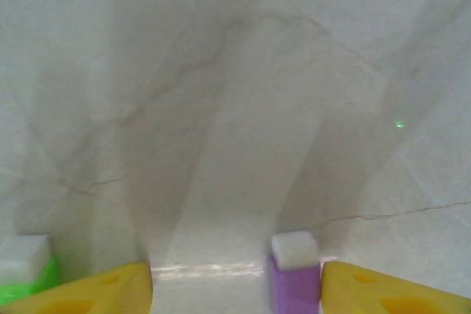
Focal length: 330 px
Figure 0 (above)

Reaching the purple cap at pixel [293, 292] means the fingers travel 1.6 cm right, 0.1 cm down and 0.4 cm back.
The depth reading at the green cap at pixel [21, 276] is 7.8 cm.
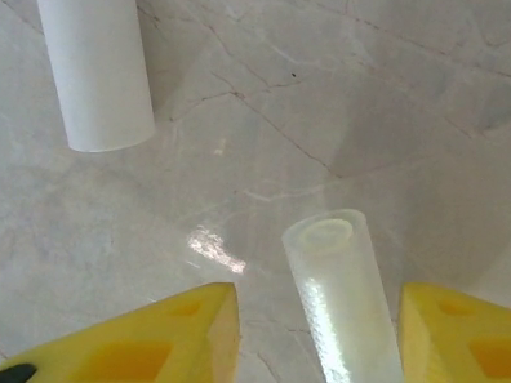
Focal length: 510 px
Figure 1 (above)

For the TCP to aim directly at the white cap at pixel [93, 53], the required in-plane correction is 3.8 cm left and 4.5 cm up.
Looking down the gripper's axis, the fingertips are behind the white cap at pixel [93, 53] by 1.3 cm.
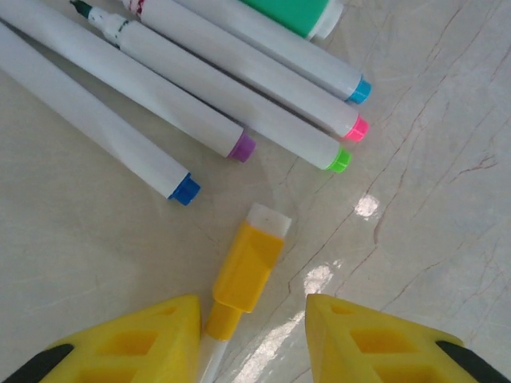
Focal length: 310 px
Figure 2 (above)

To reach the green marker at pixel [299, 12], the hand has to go right.
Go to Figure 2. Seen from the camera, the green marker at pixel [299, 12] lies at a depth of 8.6 cm.
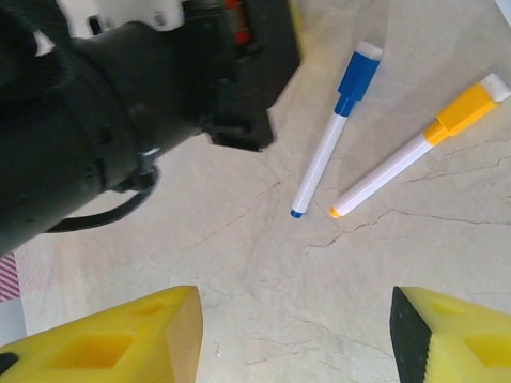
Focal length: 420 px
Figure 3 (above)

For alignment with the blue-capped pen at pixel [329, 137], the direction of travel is right.
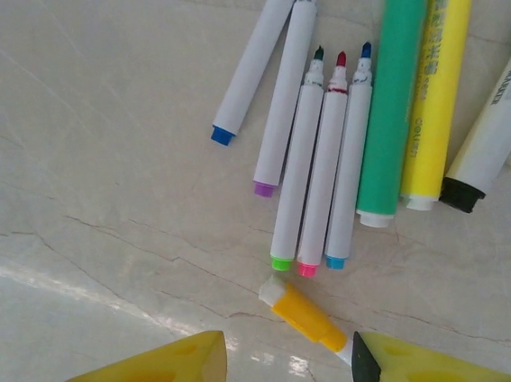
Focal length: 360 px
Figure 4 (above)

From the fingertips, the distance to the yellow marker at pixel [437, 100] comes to 10.0 cm.
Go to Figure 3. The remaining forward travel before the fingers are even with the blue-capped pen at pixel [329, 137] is 15.2 cm.
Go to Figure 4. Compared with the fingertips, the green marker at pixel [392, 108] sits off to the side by 3.7 cm right.
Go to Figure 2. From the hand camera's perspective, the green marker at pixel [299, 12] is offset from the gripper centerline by 7.9 cm up.
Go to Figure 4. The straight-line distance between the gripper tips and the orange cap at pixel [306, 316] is 5.5 cm.
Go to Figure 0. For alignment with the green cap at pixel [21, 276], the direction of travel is left.
